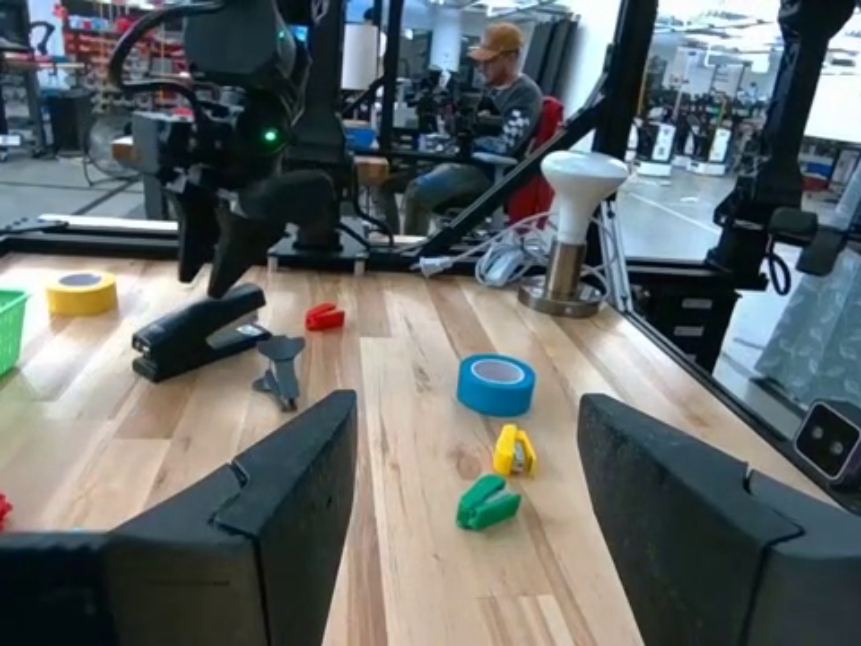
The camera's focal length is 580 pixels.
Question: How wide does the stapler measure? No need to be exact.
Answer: around 5 centimetres

